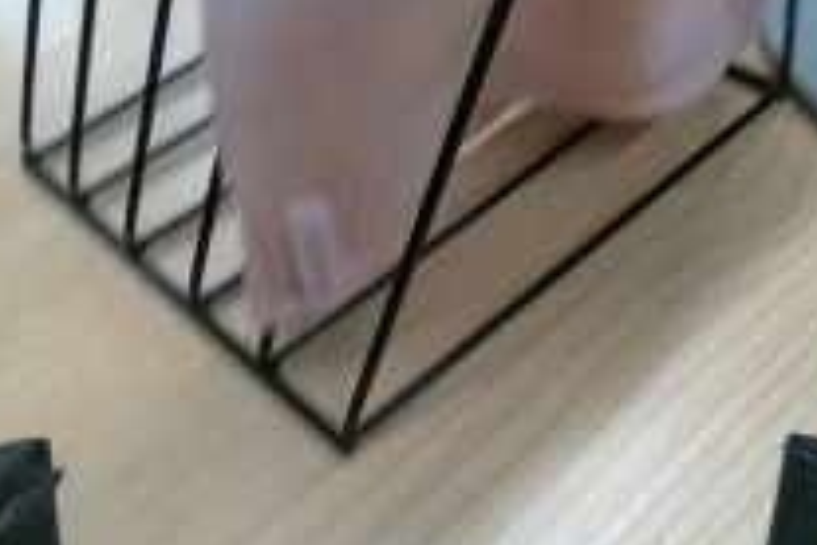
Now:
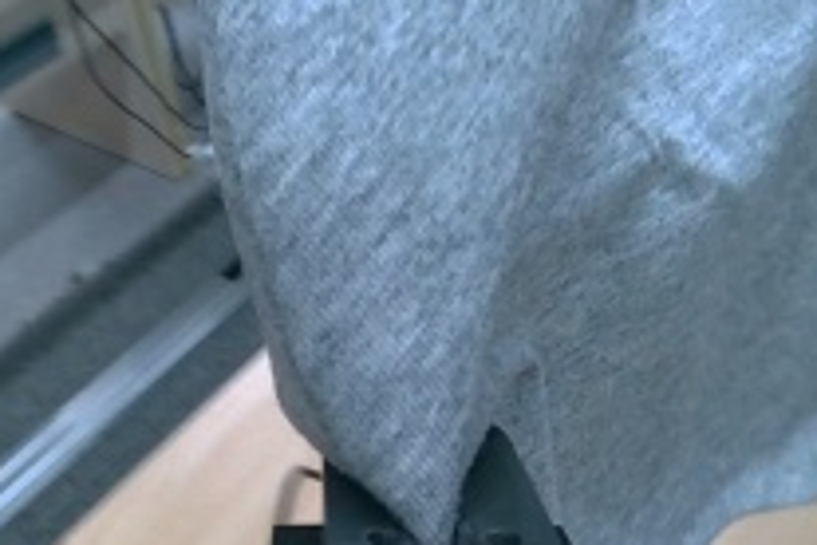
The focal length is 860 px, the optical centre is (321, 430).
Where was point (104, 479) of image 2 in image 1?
hidden
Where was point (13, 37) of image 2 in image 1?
out of view
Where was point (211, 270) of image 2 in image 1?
hidden
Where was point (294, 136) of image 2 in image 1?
out of view
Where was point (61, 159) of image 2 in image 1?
out of view
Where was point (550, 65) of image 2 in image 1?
out of view
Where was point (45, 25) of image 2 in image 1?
out of view
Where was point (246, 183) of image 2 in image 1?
moved
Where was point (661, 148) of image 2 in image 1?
out of view
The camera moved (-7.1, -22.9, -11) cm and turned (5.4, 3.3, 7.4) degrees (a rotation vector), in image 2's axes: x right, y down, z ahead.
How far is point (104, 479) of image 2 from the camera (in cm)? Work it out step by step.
In image 1: hidden, so can't triangulate
Estimated depth ≈ 128.1 cm
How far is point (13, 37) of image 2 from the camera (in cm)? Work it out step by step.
In image 1: out of view, so can't triangulate
Estimated depth ≈ 133.4 cm
